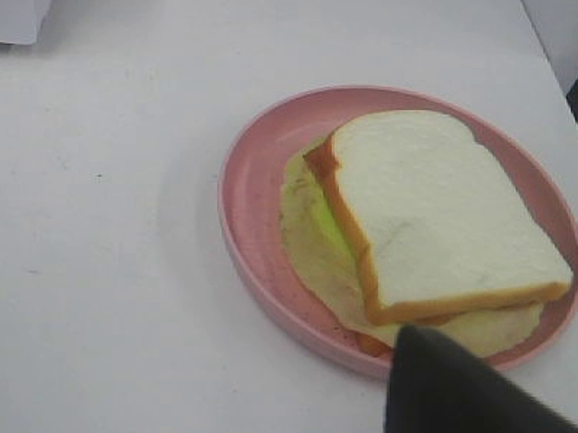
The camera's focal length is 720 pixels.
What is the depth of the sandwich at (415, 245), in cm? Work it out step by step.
True size: about 14.9 cm
Edges: (336, 128), (490, 355)
Size in pixels = sqrt((490 - 336)^2 + (355 - 128)^2) = 274 px
Depth = focal length * true size / size in pixels = 720 * 14.9 / 274 = 39.2 cm
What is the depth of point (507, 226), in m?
0.394
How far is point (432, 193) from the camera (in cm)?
40.3
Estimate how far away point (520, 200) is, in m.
0.405
